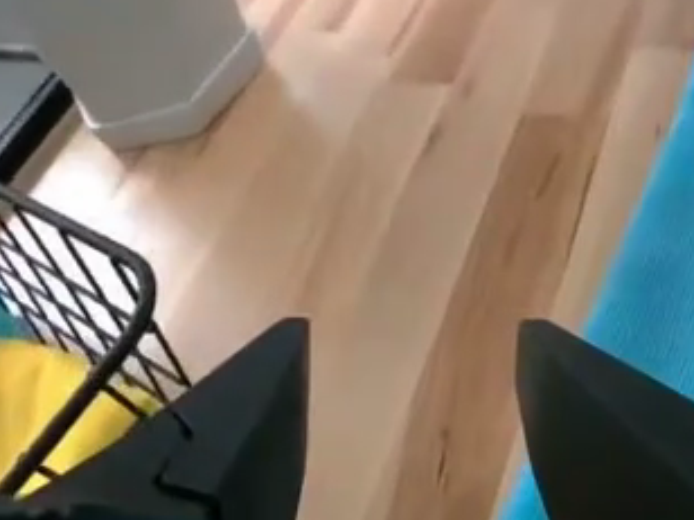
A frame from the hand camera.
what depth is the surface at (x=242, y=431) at About 2.7 in
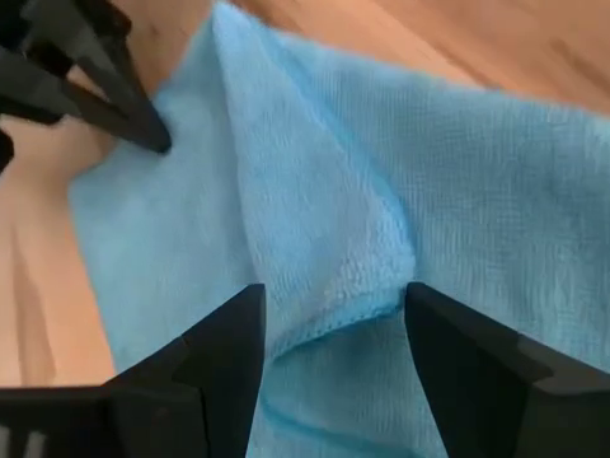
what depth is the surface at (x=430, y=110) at About 5.2 in
